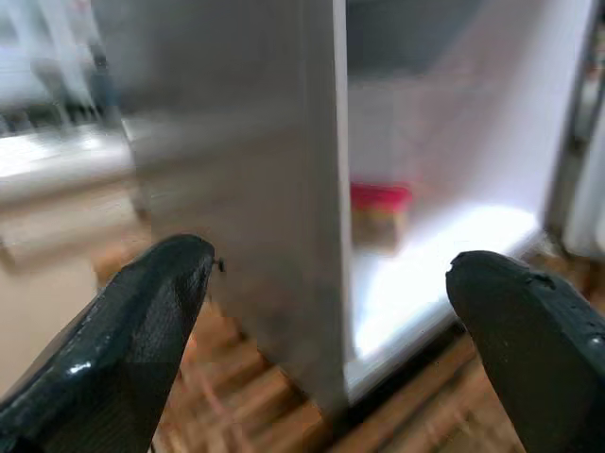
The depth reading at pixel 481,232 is 0.451 m.
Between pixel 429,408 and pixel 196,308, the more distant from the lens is pixel 429,408.
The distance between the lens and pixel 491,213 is 0.479 m.
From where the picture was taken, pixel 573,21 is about 0.398 m away.
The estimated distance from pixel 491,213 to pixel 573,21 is 0.220 m.
